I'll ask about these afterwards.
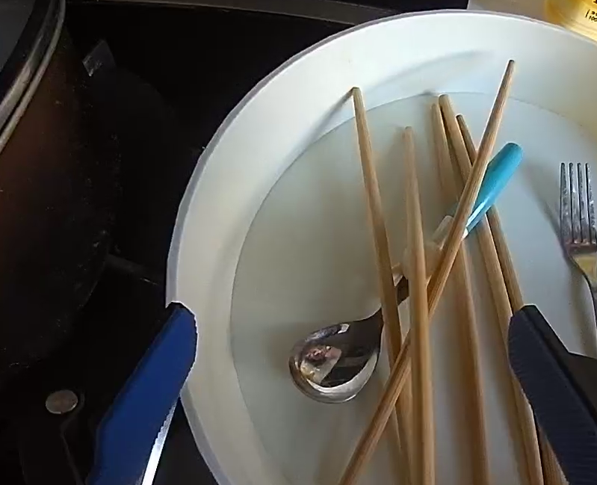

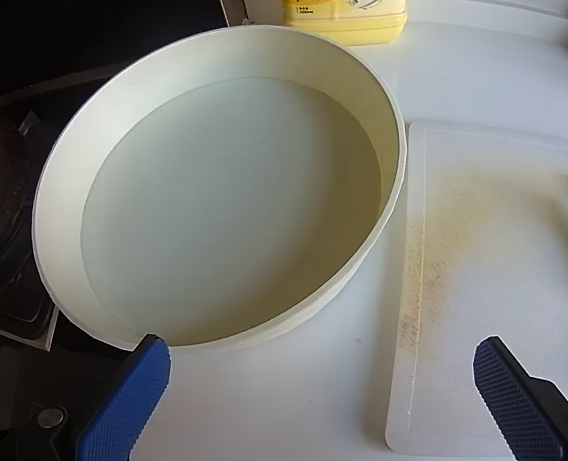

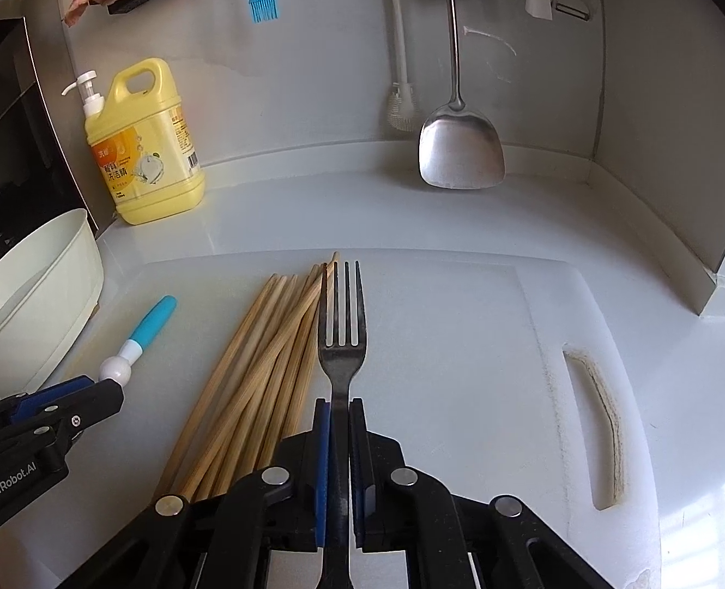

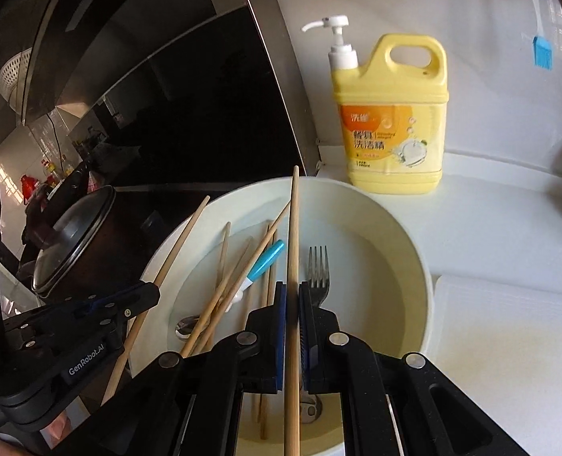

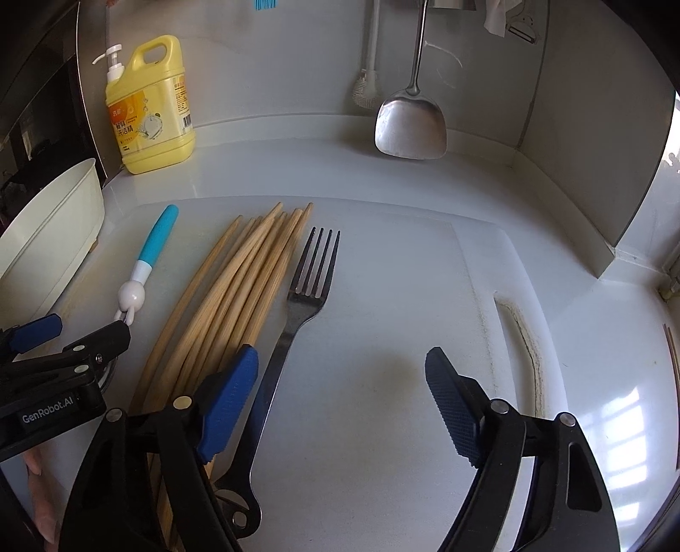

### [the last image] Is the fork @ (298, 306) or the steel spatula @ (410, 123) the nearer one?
The fork

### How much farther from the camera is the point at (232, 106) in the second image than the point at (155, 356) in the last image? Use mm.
229 millimeters

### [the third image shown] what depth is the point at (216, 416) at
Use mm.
Around 147 millimeters

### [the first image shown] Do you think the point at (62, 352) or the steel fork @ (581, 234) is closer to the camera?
The point at (62, 352)

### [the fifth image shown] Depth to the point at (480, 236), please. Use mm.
Around 195 millimeters

